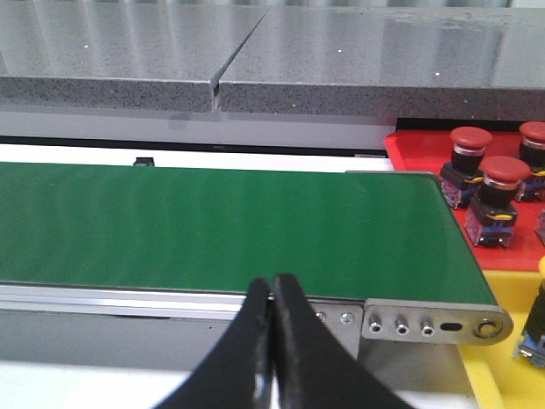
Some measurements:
- Depth estimate for the spot at 504,400, please. (Unit: centimeters)
- 27.0 centimeters.
- For this image, determine the depth of the spot at 541,126. (Unit: centimeters)
- 43.0 centimeters.
- Hey, which is nearer the camera, the spot at 202,239 or the spot at 292,83?
- The spot at 202,239.
- Estimate depth: the spot at 198,354. (Unit: centimeters)
- 28.0 centimeters.
- For this image, is the spot at 129,98 less than 30 centimeters away from the camera?
- No.
